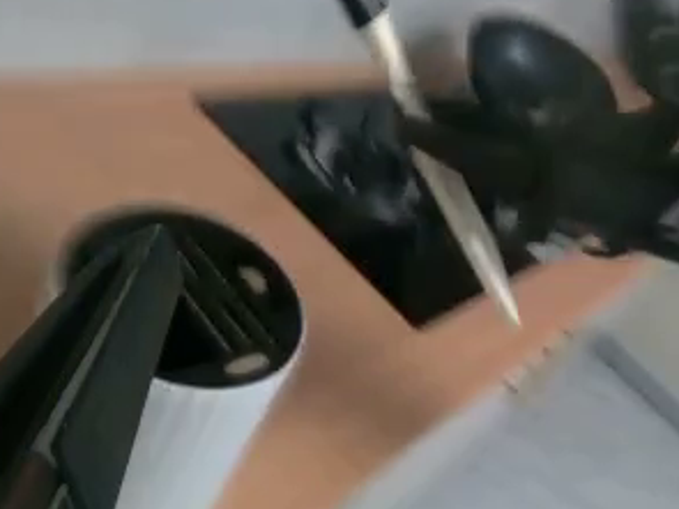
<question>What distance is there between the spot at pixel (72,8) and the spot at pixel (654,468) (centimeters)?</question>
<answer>202.2 cm.</answer>
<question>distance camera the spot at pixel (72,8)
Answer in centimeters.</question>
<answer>83.1 cm.</answer>
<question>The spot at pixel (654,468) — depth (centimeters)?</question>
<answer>215.9 cm.</answer>
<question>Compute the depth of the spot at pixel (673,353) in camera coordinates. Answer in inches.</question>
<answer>83.9 in.</answer>
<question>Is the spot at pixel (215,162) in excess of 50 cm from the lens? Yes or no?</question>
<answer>Yes.</answer>
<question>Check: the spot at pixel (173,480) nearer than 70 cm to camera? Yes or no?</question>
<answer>Yes.</answer>
